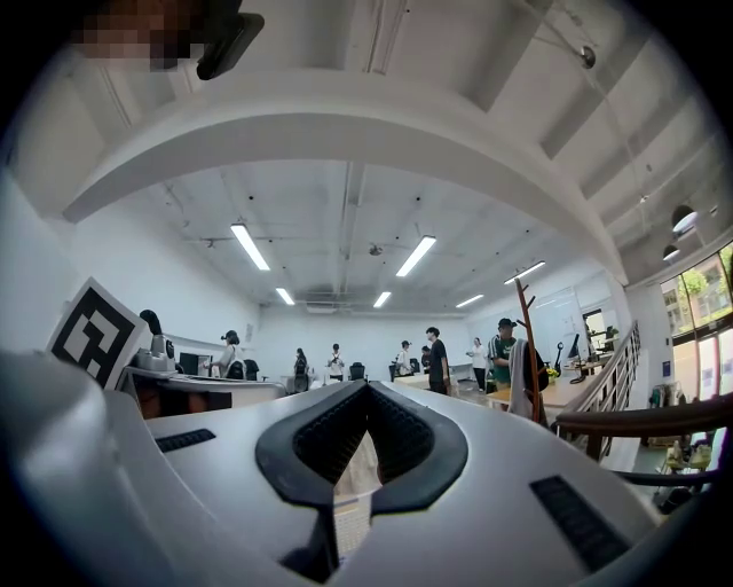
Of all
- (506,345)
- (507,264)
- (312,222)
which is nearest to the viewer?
(506,345)

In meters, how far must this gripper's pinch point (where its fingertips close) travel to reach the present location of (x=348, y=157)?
0.798

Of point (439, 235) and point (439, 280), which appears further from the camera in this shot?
point (439, 280)

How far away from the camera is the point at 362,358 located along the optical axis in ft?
17.314

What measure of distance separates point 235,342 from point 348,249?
2572 mm

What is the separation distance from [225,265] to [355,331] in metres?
4.098

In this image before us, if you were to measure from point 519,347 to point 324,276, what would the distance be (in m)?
4.055

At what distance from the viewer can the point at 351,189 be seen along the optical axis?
6.873ft

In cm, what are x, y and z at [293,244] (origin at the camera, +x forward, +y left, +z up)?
(302.5, 140.7, 93.0)

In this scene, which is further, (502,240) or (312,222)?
(502,240)

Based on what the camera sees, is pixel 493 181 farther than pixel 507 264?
No

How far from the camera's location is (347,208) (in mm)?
2369

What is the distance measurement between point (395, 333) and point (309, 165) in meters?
5.172

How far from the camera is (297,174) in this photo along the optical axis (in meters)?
1.814

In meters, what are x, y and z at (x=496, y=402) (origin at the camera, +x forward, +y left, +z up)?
(1.486, -1.435, -1.222)

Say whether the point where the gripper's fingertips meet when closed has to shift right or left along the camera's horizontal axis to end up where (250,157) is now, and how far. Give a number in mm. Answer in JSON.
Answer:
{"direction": "left", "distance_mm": 492}

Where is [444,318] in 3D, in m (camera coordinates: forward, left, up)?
(5.999, -2.793, -0.875)

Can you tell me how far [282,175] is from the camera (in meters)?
1.791

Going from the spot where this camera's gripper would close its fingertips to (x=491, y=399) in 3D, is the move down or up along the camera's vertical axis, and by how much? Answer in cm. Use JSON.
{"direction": "down", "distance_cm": 112.7}

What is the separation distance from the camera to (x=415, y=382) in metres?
3.274

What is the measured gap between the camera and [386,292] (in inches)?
164.37

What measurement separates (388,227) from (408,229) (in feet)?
1.268

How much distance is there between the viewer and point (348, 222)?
265.8cm

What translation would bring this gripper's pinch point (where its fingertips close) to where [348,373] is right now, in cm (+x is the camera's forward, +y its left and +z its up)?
(496.2, 61.5, -239.8)

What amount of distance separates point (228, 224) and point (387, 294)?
3.572 metres

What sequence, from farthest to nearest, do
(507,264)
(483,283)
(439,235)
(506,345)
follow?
(483,283) → (507,264) → (439,235) → (506,345)

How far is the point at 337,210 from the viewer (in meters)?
2.426
